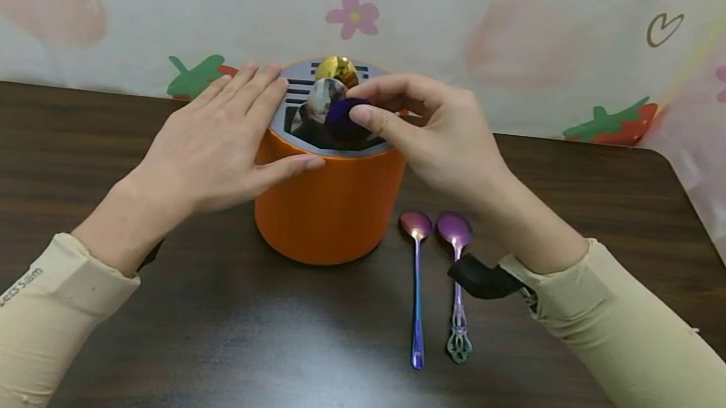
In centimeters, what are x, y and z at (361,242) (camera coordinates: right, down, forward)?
(-0.2, 4.6, 56.2)

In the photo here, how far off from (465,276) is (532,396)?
8.25 inches

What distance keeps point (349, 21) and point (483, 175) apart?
0.38 metres

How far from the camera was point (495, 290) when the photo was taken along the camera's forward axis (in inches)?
15.91

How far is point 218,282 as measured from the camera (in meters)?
0.56

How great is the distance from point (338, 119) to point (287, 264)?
0.829ft

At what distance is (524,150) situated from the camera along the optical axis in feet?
2.56

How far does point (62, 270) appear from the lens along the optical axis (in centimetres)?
33.9

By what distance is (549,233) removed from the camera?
367 millimetres

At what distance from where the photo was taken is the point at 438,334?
1.855 ft

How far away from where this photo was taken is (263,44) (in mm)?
652

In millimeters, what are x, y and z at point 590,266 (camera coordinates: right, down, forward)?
(150, 45, 354)

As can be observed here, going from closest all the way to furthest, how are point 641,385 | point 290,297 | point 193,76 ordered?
1. point 641,385
2. point 290,297
3. point 193,76

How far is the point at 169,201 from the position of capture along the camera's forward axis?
0.37 metres

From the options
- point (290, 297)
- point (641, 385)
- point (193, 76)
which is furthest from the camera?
point (193, 76)

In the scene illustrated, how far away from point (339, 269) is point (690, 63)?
56.8 centimetres

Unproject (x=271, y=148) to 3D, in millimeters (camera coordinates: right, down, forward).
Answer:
(-79, -53, 438)

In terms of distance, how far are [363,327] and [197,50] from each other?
439mm

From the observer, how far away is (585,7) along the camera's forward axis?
0.58 metres

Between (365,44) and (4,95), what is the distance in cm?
50.3

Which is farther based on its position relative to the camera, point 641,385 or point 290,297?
point 290,297
